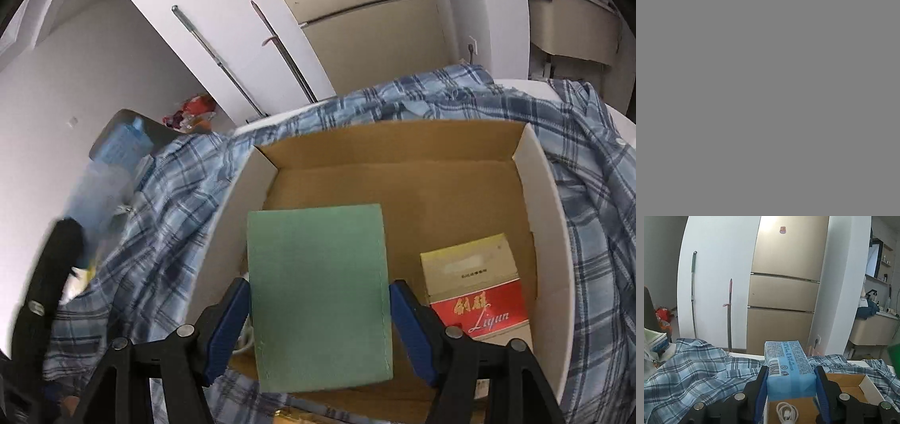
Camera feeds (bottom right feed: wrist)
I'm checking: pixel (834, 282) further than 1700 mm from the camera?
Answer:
no
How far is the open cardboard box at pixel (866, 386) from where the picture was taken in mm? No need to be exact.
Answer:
259
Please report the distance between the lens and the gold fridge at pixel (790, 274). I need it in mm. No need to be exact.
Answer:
998
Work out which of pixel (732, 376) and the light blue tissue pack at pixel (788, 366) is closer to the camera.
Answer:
light blue tissue pack at pixel (788, 366)
